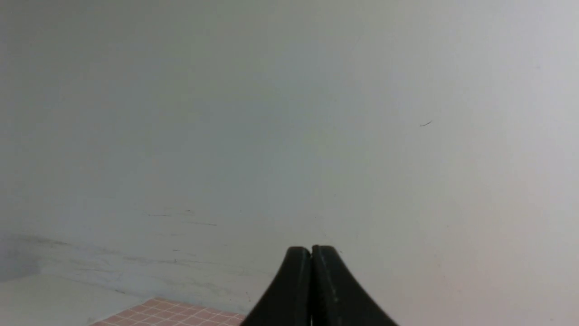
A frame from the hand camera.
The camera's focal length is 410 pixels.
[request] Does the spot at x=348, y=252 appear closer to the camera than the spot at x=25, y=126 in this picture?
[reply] yes
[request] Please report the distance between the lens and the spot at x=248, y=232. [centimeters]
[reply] 63.3
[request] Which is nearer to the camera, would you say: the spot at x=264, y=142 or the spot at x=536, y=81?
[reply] spot at x=536, y=81
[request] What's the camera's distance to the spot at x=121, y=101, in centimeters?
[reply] 69.7
